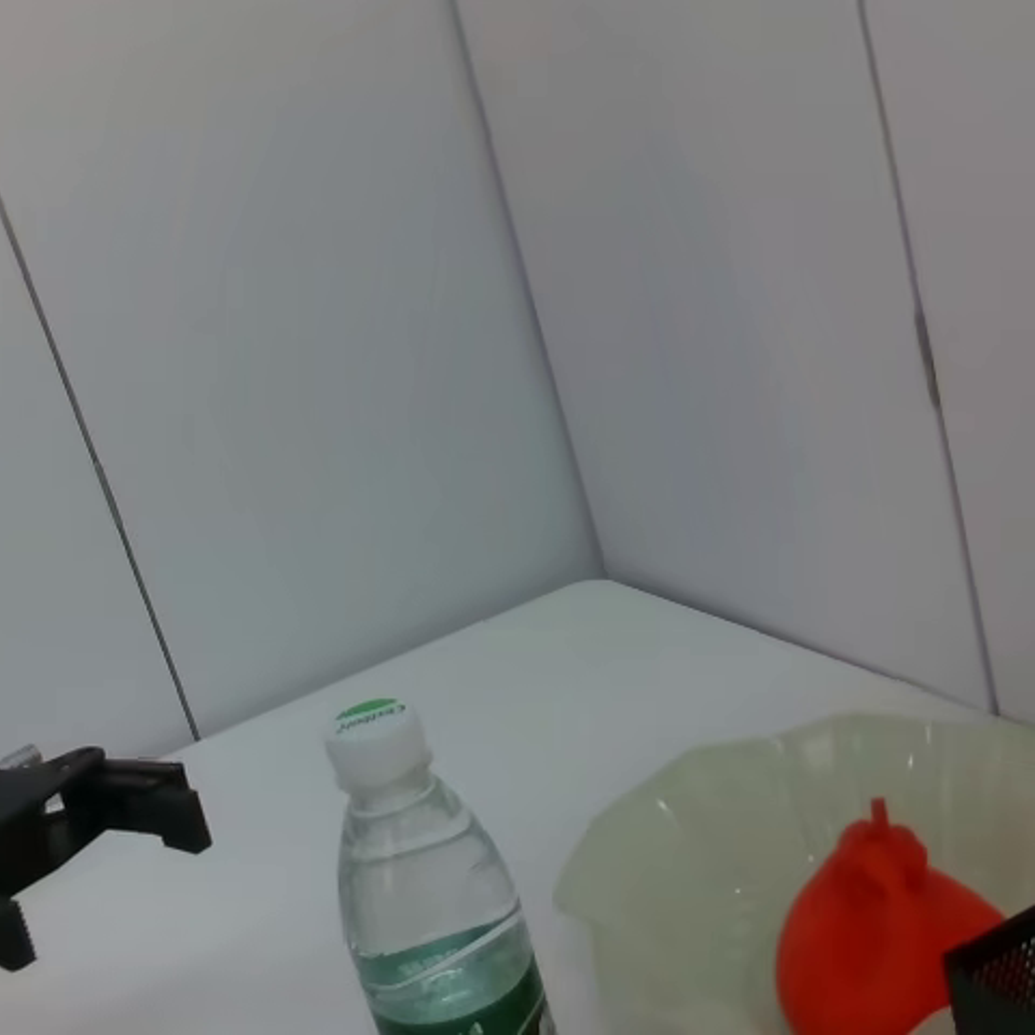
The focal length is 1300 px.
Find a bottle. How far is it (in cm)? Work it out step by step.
Pixel: (436, 908)
Opposite edges: (338, 901), (500, 856)
Size in the image = √((500 - 338)² + (901 - 856)²) = 168 px
True size ≈ 5.6 cm
Distance from the camera = focal length × true size / size in the image = 1300 × 5.6 / 168 = 43.3 cm
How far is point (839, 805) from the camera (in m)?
0.571
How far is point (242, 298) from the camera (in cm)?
89.9
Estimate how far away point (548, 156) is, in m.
0.869
